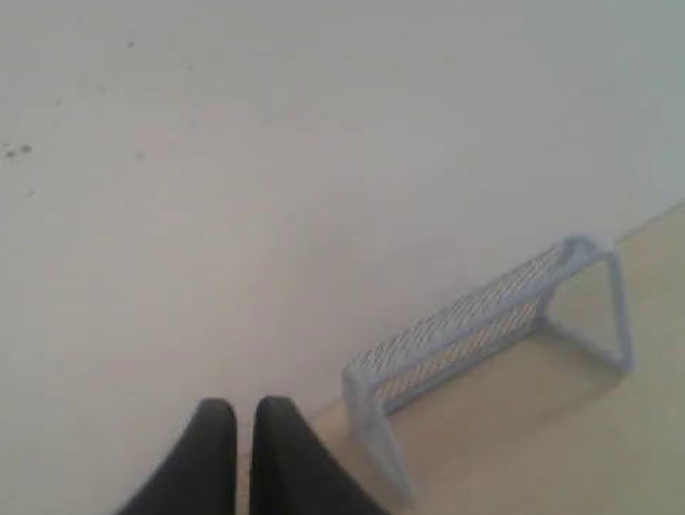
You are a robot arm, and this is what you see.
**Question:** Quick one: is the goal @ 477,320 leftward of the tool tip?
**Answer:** nope

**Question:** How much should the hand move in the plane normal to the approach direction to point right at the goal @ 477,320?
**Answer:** right: 15.1cm, then down: 10.8cm

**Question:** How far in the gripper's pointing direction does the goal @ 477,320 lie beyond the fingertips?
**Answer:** about 33.1cm

